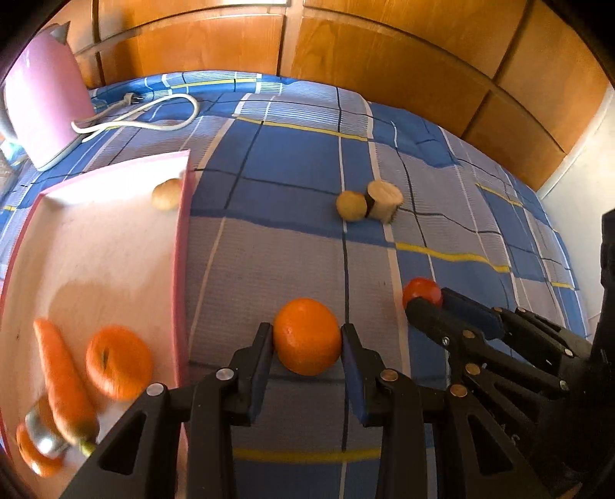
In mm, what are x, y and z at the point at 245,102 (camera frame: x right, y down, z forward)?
(-81, -222, 253)

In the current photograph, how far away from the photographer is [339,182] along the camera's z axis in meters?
0.21

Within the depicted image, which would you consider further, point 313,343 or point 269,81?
point 269,81

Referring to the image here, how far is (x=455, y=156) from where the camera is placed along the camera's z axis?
0.965ft

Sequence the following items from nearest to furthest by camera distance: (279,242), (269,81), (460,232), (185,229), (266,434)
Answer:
(266,434)
(185,229)
(279,242)
(460,232)
(269,81)

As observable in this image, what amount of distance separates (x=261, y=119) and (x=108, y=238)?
21.8 centimetres

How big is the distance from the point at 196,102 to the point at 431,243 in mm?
329

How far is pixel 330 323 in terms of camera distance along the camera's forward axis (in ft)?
0.36

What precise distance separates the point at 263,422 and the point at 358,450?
0.06m

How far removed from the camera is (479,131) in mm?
338

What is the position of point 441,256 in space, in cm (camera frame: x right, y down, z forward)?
(12.4, -1.0, 19.0)

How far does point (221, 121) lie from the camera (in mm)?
229

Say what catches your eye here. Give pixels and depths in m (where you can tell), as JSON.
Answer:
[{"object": "small pale fruit", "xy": [166, 194], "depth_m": 0.143}, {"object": "pink tray", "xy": [183, 250]}, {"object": "carrot", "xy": [63, 376]}, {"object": "orange", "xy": [308, 336], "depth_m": 0.104}, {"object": "bed", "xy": [442, 161], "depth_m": 0.266}, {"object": "pink kettle", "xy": [42, 96]}]

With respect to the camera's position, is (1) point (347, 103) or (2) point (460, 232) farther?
(1) point (347, 103)

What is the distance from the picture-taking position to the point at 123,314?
115 millimetres

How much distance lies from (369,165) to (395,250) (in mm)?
112

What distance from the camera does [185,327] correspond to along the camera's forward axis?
4.85 inches

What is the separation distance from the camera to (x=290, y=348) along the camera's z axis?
104mm
